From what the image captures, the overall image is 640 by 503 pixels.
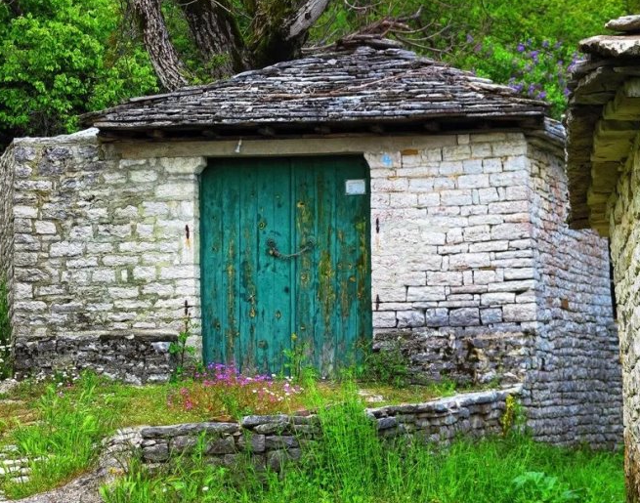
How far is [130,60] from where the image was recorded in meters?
20.5

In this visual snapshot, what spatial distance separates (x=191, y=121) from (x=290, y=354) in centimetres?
249

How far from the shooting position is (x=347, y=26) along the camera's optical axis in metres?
20.3

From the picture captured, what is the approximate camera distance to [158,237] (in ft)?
38.9

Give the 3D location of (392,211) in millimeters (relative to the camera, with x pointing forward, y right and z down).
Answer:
(11571, 732, -403)

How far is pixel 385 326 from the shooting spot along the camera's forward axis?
11508 millimetres

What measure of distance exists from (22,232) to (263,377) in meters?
3.43

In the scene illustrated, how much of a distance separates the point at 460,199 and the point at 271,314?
229 centimetres

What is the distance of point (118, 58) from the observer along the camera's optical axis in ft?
62.4

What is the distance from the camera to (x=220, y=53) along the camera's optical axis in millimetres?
15276

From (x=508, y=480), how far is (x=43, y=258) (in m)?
5.96

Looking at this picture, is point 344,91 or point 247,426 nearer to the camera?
point 247,426

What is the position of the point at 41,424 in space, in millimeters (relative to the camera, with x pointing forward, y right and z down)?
(9269, -2251, 1400)

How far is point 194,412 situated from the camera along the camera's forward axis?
29.6ft

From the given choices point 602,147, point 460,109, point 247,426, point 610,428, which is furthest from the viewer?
point 610,428

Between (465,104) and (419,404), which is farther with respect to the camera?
(465,104)

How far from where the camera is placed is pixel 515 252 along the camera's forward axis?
1133cm

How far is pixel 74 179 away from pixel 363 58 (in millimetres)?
3472

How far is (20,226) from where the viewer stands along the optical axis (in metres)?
11.9

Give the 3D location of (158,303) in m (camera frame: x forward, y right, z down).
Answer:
(11.79, -1.65, 0.53)

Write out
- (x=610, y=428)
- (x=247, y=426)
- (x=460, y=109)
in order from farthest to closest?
(x=610, y=428) > (x=460, y=109) > (x=247, y=426)

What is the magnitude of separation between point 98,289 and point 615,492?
6230 millimetres

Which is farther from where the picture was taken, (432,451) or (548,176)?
(548,176)
